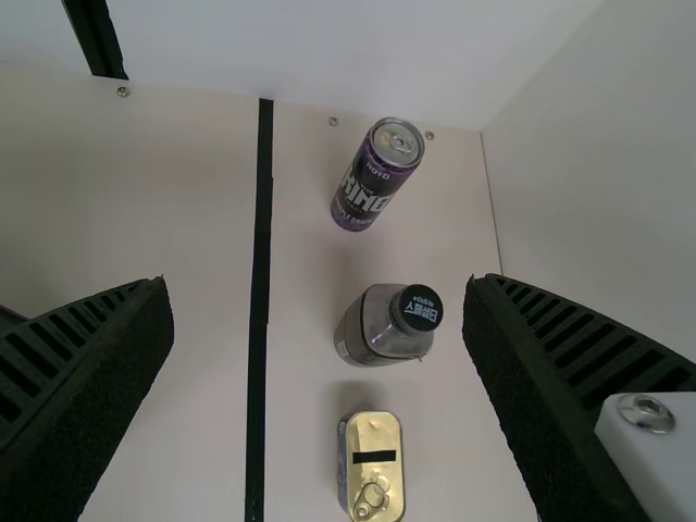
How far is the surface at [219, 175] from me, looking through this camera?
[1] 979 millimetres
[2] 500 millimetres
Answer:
2
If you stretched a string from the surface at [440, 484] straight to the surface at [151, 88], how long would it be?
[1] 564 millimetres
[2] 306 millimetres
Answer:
1
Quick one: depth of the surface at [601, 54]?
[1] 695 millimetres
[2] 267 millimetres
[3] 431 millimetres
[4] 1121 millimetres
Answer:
3
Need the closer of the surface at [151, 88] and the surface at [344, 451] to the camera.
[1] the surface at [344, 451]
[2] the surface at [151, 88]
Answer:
1
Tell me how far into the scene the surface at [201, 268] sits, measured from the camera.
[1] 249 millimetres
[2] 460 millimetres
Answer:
2
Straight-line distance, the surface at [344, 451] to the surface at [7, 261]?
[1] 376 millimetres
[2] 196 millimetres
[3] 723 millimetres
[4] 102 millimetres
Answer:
1
